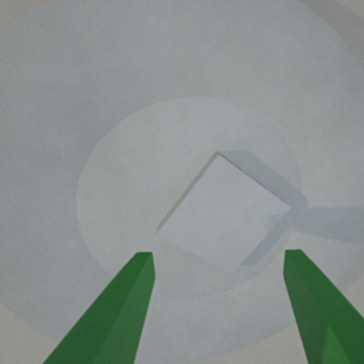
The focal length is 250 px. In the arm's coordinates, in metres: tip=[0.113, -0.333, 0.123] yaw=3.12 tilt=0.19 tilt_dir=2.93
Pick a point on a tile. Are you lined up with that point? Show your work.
Tile: pixel (222, 214)
Going straight down, the gripper lands at: (206, 222)
Offset right in the image: about 0.010 m
Offset up in the image: about 0.003 m
Image right, in the arm's axes = (cos(yaw), sin(yaw)) = (cos(3.12), sin(3.12)) = (-1.000, 0.022)
Image up, in the arm's axes = (-sin(yaw), cos(yaw)) = (-0.022, -1.000)
Move = offset right * image right + offset up * image up = 0.010 * (-1.000, 0.022) + 0.003 * (-0.022, -1.000) = (-0.010, -0.003) m
Target = tip + move = (0.113, -0.333) + (-0.010, -0.003) = (0.103, -0.336) m
Length of the move = sqrt((-0.010)^2 + (-0.003)^2) = 0.010 m
Lined up (within 0.02 m)? 0.010 < 0.02, so yes
